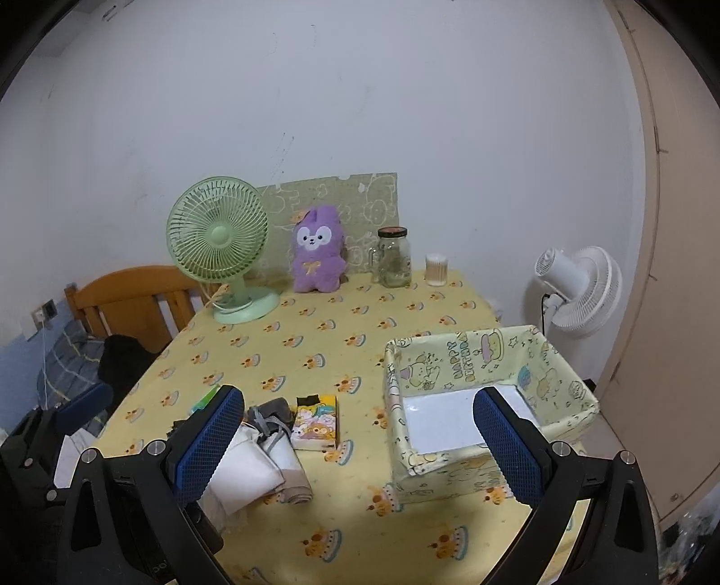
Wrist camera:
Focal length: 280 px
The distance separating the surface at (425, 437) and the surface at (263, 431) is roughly 18.4 cm.
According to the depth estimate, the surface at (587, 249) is 61.7 cm from the camera.
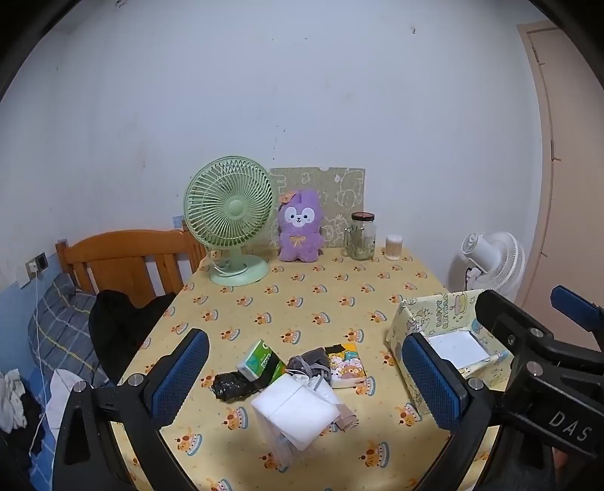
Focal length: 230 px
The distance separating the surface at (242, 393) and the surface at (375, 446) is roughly 18.8 cm.
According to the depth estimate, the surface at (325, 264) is 69.2 cm from the camera.
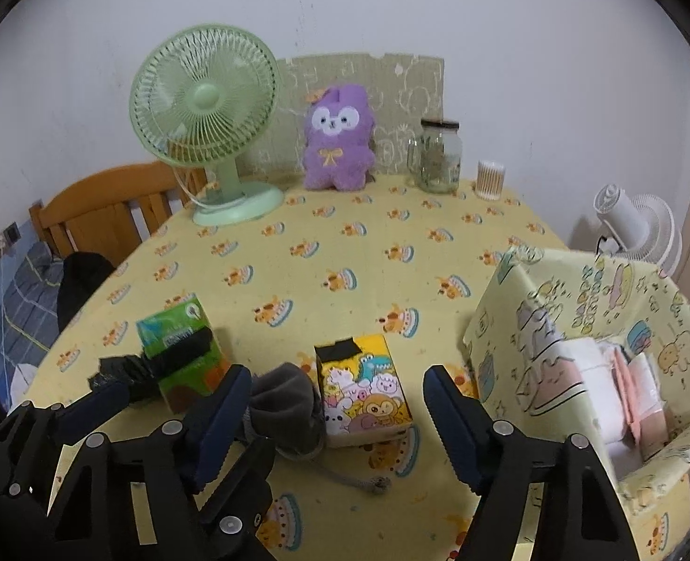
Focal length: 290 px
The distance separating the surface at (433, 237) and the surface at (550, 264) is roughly 22.4 cm.
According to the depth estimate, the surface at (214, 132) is 32.1 cm from the camera.
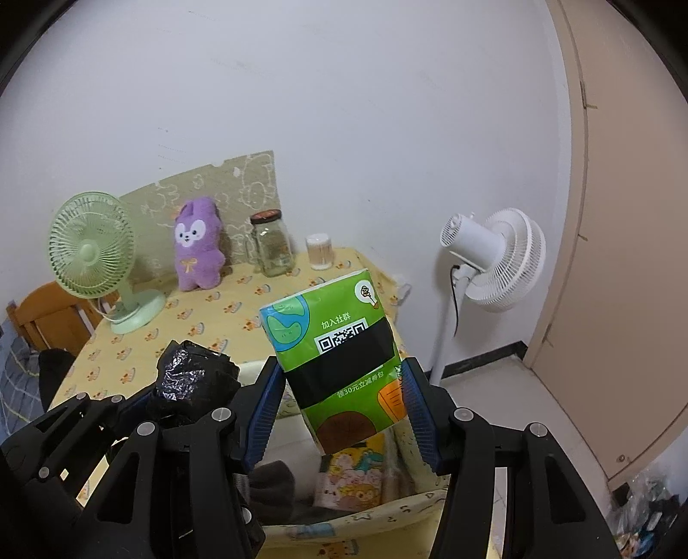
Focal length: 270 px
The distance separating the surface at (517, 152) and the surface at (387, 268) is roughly 59.7 cm.
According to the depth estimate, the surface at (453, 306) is 70.3 cm from the camera.
